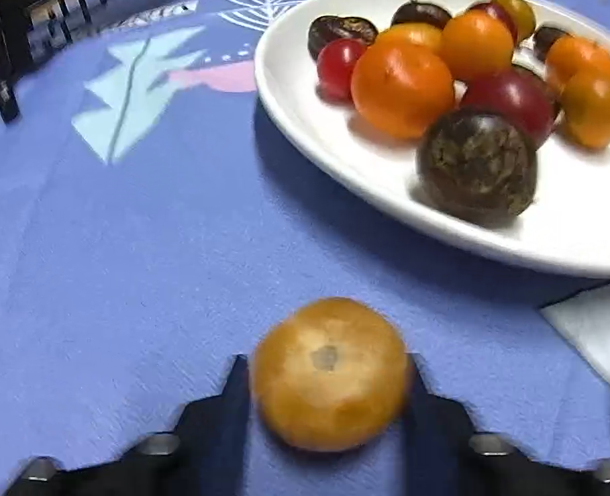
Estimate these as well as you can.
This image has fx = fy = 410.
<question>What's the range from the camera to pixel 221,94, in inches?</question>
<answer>Roughly 8.9 in</answer>
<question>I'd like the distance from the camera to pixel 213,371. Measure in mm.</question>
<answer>Roughly 130 mm</answer>
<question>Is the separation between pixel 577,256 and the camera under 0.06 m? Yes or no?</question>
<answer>No</answer>
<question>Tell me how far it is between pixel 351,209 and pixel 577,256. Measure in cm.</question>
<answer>Roughly 9.0 cm</answer>
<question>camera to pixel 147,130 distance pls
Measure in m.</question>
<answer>Roughly 0.217 m</answer>
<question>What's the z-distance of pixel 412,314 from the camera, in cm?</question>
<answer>Roughly 13.7 cm</answer>
